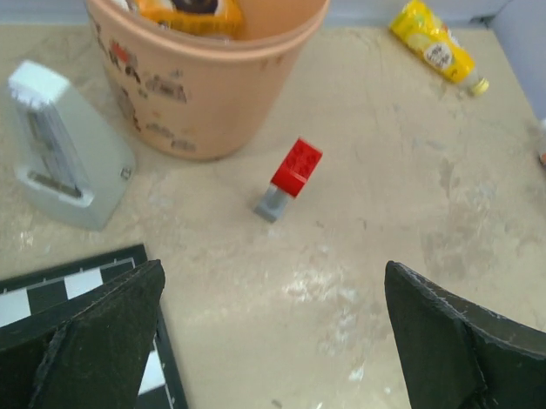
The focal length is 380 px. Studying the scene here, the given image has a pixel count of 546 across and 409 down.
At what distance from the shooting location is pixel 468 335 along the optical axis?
7.8 cm

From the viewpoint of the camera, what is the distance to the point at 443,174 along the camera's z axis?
626 mm

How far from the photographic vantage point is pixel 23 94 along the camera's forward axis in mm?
294

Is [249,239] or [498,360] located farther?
[249,239]

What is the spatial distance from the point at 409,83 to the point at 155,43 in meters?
0.52

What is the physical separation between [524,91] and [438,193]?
1.256ft

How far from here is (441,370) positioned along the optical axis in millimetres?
91

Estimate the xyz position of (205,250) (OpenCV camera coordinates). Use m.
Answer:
(-0.085, 0.059, 0.485)

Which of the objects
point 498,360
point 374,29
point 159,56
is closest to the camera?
point 498,360

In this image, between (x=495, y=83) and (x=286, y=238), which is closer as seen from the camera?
(x=286, y=238)

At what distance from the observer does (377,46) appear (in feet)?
2.26

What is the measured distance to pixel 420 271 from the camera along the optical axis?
0.55 m

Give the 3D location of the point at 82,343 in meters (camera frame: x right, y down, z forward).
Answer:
(-0.045, 0.033, 0.090)

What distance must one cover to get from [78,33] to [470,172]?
2.172ft

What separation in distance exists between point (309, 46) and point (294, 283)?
409mm

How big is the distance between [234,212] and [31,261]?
23.9cm

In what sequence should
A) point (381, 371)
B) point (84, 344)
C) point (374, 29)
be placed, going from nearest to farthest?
1. point (84, 344)
2. point (381, 371)
3. point (374, 29)

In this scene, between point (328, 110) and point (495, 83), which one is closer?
point (328, 110)

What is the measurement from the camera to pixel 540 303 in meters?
0.59

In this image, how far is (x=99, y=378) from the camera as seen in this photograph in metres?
0.10

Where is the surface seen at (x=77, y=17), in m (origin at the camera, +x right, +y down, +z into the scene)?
(-0.282, -0.271, 0.556)

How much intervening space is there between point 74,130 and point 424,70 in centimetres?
62.1

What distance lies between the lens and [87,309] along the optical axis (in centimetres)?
9.6
